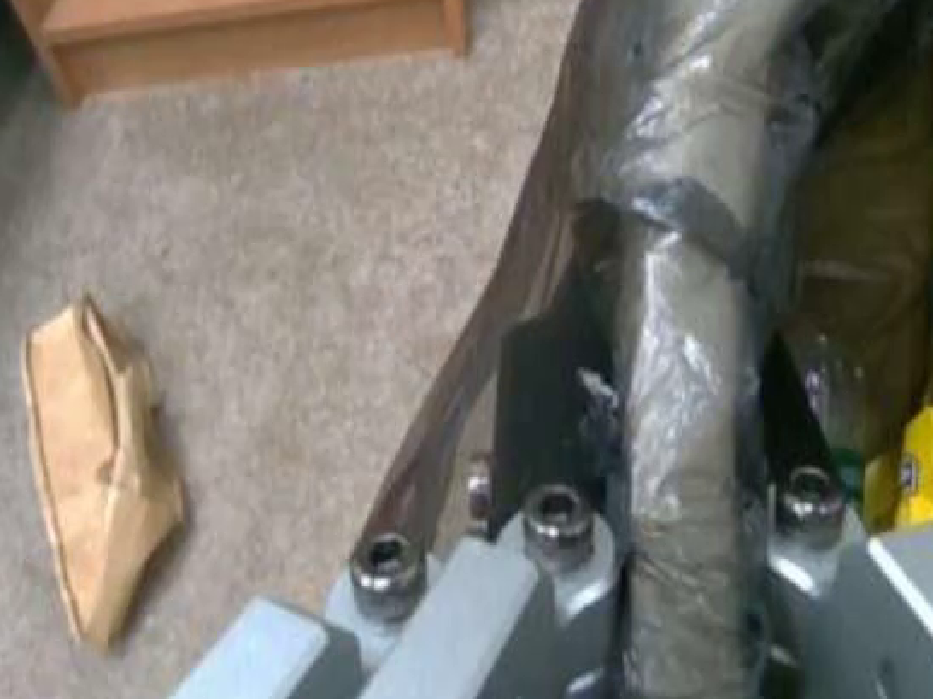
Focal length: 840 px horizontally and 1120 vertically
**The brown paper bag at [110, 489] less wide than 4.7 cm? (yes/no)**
no

